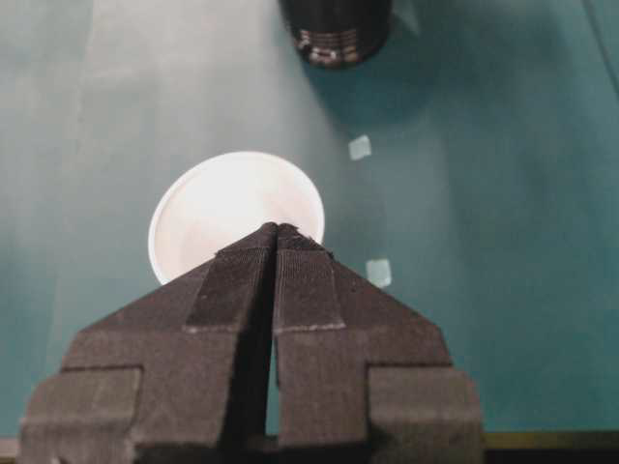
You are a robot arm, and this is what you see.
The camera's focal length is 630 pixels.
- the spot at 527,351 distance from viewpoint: 30 cm.
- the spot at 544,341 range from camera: 30 cm.
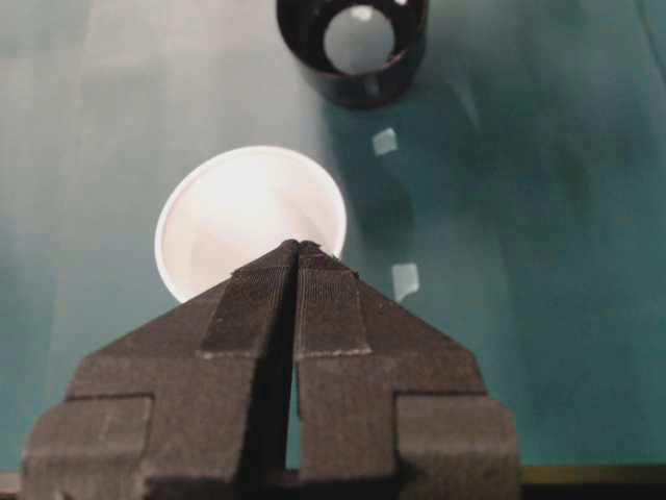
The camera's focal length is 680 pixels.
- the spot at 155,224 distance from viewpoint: 37 cm.
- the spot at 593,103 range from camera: 36 cm.
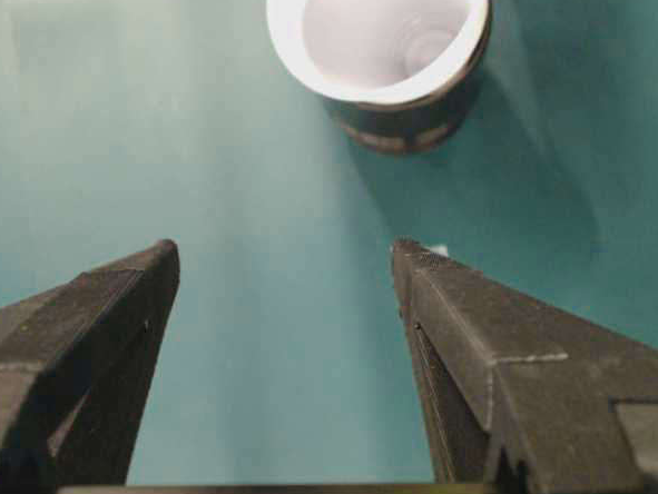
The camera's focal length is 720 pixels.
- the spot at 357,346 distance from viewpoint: 31 cm.
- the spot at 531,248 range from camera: 31 cm.
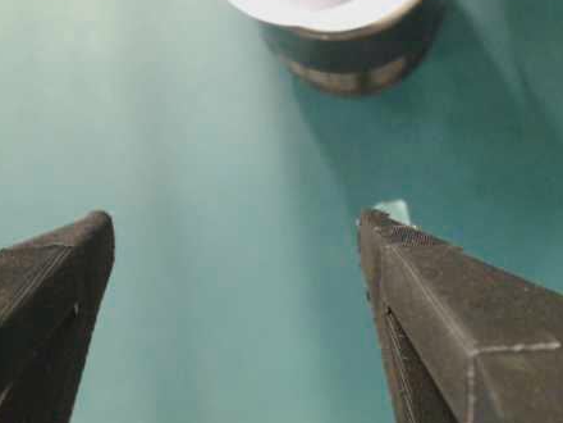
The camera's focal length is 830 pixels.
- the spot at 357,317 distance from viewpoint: 31 cm.
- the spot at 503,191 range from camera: 31 cm.
